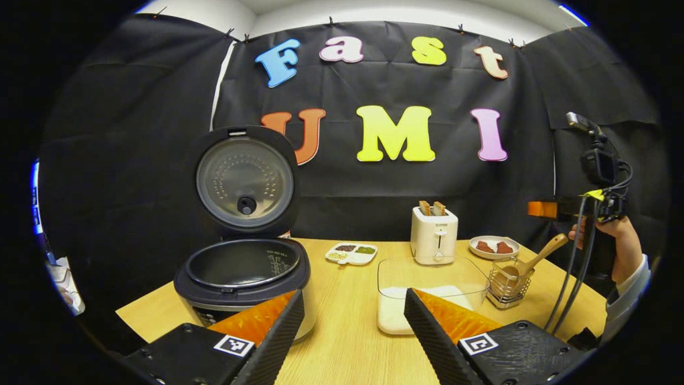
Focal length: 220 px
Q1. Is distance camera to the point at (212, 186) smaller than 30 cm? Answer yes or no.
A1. no

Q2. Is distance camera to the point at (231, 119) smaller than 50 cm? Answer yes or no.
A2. no

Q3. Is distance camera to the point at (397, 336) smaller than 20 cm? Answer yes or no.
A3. no

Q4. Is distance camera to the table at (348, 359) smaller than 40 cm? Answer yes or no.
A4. yes

